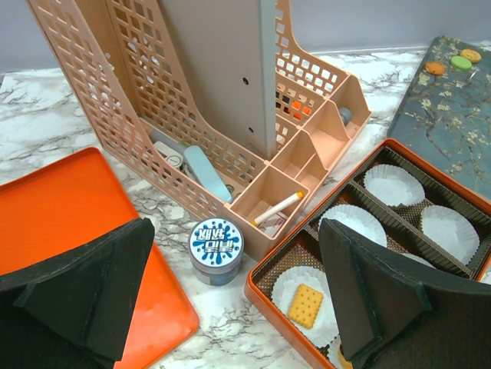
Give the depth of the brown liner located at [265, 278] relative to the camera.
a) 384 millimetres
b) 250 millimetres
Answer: a) 384 millimetres
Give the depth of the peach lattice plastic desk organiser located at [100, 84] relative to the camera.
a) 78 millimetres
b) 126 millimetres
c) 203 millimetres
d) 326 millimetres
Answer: d) 326 millimetres
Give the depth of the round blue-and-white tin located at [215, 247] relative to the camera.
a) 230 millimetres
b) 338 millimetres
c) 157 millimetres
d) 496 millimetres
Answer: b) 338 millimetres
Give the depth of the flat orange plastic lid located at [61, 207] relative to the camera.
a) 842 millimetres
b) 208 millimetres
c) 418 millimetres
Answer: c) 418 millimetres
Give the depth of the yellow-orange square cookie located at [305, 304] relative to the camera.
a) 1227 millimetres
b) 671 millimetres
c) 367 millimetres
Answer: c) 367 millimetres
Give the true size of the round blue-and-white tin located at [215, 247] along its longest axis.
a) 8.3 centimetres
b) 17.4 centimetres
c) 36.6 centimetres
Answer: a) 8.3 centimetres
